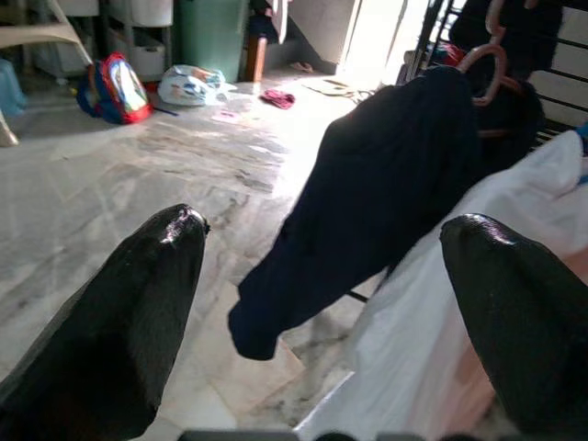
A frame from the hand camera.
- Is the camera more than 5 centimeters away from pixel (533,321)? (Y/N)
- Y
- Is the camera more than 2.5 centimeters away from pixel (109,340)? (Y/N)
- Y
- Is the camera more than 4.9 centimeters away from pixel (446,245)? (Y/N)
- Y
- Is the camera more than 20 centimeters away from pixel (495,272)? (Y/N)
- N
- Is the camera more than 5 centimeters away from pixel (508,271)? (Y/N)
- Y
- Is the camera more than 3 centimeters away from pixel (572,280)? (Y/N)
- Y
